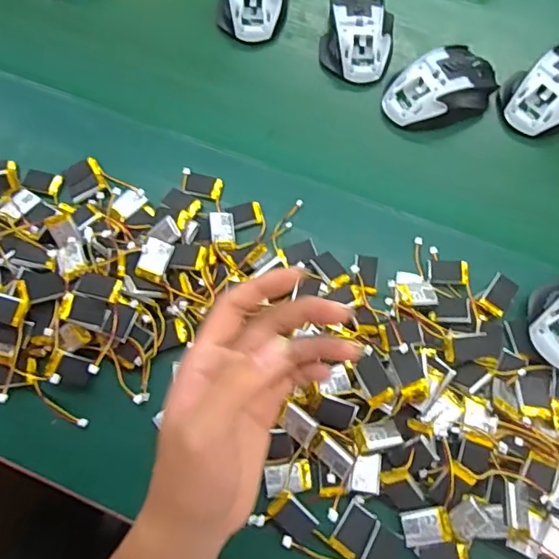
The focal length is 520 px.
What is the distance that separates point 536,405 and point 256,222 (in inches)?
10.19

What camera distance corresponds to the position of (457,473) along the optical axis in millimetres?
371

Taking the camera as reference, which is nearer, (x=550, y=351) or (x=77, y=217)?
(x=550, y=351)

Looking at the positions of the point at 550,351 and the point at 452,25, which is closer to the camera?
the point at 550,351

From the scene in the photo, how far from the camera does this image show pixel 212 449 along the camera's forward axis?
10.36 inches

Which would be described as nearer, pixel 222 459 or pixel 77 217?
pixel 222 459

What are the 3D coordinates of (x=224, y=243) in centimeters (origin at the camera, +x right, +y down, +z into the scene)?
(-4.5, -3.4, 43.7)

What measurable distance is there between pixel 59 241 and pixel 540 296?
0.387 meters

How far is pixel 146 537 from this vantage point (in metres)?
0.287

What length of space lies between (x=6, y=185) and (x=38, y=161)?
0.059 metres

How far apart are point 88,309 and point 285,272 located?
0.185 metres

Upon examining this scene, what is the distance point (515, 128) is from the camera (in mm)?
484

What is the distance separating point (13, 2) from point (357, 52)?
0.735m

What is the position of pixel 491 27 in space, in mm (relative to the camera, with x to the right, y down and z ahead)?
(237, -284, 537)

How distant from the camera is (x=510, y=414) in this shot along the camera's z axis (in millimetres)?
370

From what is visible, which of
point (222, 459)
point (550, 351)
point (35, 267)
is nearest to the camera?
point (222, 459)

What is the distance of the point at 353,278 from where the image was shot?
0.427 m

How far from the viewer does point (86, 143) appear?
546 millimetres

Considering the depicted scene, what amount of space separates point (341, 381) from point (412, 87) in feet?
0.937

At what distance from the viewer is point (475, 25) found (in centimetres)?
53.8

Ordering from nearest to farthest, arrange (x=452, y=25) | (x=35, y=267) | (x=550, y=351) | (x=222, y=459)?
(x=222, y=459)
(x=550, y=351)
(x=35, y=267)
(x=452, y=25)

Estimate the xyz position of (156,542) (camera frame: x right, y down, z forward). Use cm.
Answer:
(-6.0, 12.8, 28.5)

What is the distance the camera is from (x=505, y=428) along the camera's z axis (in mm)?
375
